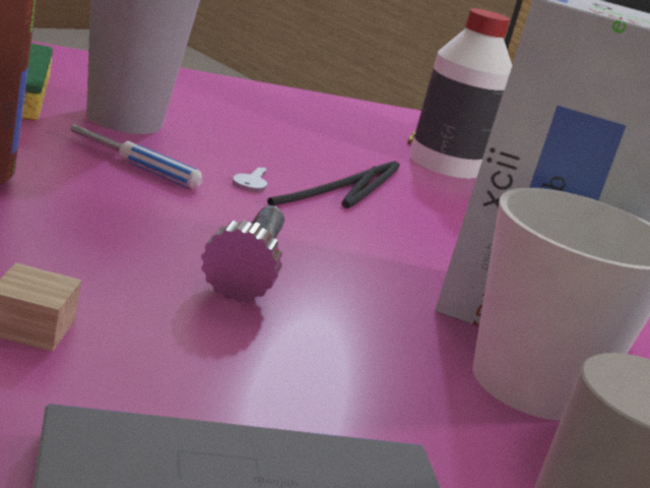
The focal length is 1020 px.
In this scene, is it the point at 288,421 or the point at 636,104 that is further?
the point at 636,104

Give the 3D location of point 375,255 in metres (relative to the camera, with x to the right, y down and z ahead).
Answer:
(0.029, 0.007, 0.600)

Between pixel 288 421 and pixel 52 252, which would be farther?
pixel 52 252

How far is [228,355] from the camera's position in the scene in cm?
45.6

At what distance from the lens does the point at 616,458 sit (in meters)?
0.35

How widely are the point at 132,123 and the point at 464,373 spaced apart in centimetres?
31.3

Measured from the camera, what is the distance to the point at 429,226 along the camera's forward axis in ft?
2.19

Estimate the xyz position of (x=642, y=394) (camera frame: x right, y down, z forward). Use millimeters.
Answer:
(111, 53, 362)

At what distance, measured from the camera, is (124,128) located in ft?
2.27

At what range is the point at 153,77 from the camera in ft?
2.23

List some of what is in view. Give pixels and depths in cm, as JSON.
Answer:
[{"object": "bottle", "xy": [463, 98], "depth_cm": 75.3}, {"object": "block", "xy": [31, 306], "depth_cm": 41.7}, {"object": "screwdriver", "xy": [148, 160], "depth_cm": 63.1}, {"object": "cup", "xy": [564, 293], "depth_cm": 44.0}]

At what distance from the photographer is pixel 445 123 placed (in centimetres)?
76.3

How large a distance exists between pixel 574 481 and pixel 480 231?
0.617ft

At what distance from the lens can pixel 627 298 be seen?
0.44 meters

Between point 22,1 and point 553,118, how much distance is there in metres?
0.27

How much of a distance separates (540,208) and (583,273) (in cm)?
7.5

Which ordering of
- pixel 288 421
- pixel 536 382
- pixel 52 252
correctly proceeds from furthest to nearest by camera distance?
pixel 52 252 → pixel 536 382 → pixel 288 421

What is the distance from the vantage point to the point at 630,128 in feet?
1.61
